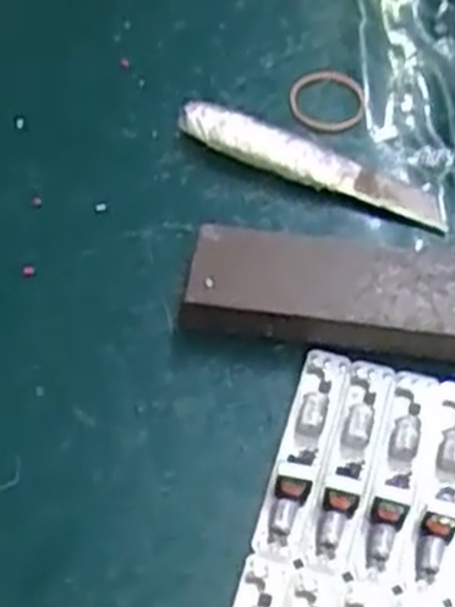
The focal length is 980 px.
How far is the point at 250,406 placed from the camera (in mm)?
311

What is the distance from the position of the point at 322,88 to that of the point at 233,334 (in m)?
0.120

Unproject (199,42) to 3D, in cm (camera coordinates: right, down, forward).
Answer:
(-1.1, -10.2, 39.9)

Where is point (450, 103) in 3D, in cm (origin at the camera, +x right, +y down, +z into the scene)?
(8.6, -7.7, 38.5)

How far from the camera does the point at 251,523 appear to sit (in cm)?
28.5

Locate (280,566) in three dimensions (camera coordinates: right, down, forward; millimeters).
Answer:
(15, 77, 278)

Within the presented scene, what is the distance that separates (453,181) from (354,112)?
1.88 inches

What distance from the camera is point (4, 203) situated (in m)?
0.376

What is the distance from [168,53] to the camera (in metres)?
0.396

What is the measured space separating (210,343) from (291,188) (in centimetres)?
7.2

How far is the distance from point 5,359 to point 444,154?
0.178m

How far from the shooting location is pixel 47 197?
0.366 meters

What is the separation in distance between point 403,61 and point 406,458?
175 millimetres

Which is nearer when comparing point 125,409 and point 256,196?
point 125,409

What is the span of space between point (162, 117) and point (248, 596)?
7.35 inches

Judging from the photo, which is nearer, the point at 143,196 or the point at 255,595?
the point at 255,595

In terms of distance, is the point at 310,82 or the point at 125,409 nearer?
the point at 125,409

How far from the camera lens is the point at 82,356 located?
32.3 centimetres

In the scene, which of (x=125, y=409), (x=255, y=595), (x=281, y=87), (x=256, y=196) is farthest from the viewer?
(x=281, y=87)

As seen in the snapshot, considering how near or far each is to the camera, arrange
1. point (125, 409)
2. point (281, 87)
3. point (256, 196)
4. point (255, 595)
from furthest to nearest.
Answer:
point (281, 87) > point (256, 196) > point (125, 409) > point (255, 595)

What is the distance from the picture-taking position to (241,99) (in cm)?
39.2

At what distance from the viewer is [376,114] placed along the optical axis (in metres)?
0.380

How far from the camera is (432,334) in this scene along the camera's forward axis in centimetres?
31.0
